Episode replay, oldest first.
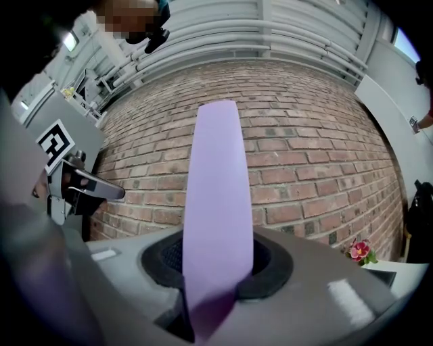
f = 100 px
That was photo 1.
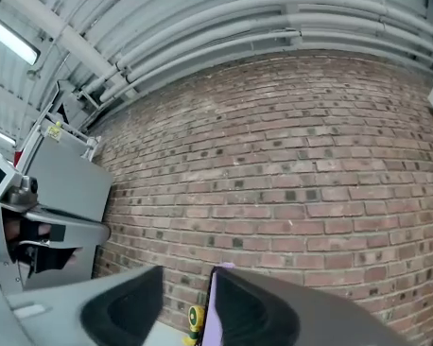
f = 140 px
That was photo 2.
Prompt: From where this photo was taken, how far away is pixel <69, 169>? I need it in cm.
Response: About 52.6 cm

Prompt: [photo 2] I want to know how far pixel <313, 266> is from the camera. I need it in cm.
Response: About 39.4 cm

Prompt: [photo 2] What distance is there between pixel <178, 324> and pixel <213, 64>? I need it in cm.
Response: About 181.4 cm

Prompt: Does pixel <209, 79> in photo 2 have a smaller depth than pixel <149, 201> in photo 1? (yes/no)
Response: No

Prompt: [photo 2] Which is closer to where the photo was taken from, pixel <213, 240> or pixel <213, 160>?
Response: Pixel <213, 240>

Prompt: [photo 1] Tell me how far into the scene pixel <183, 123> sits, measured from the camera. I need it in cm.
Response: About 45.0 cm

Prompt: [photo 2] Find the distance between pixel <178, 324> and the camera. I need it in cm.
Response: About 37.7 cm

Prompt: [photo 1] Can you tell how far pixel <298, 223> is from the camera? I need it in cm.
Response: About 23.5 cm

